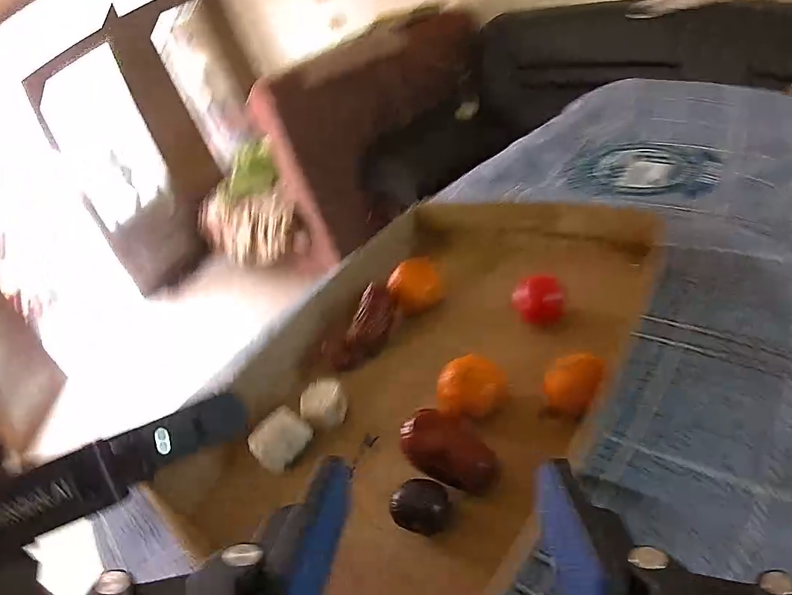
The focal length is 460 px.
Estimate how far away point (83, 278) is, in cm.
243.1
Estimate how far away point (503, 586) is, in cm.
13.9
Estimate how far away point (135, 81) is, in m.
2.19
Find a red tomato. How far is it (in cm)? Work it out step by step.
Position in the image: (537, 296)
Opposite edges: (511, 299), (564, 299)
Apparent size = 564 - 511 = 53 px
Actual size ~ 3.0 cm
Distance from the camera = focal length * actual size / apparent size = 460 * 3.0 / 53 = 26.0 cm
